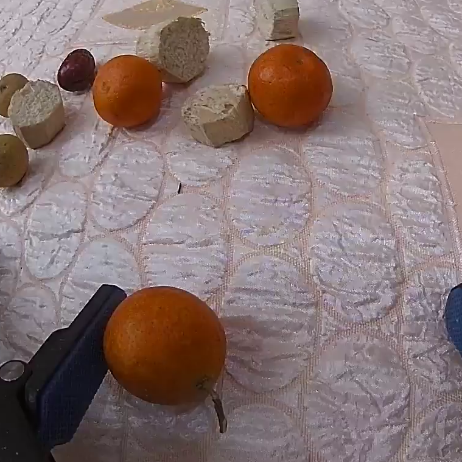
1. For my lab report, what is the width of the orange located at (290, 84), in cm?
about 3 cm
